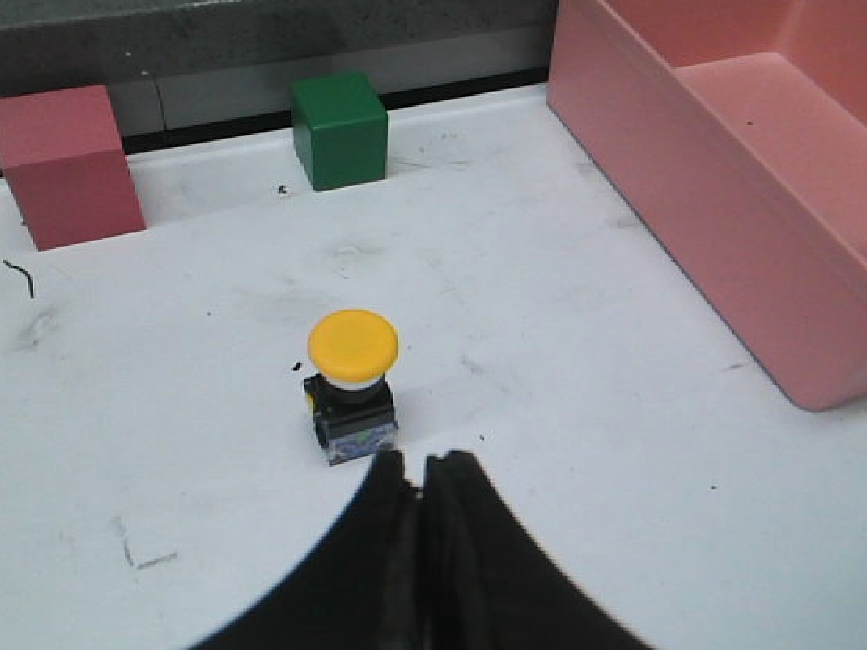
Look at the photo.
| the red cube long side | 3.2 inches |
